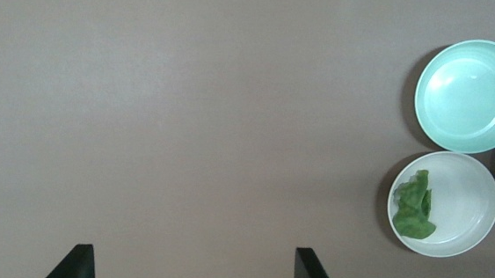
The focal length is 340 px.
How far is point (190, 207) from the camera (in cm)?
65.5
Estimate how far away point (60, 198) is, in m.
0.663
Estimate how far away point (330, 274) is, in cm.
65.9
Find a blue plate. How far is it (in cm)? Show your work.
Pixel: (454, 94)
Opposite edges: (454, 44), (454, 150)
Size in the image = 150 - 44 = 106 px
Real size ~ 18.7 cm
Distance from the camera = focal length * real size / size in the image = 340 * 18.7 / 106 = 60.0 cm
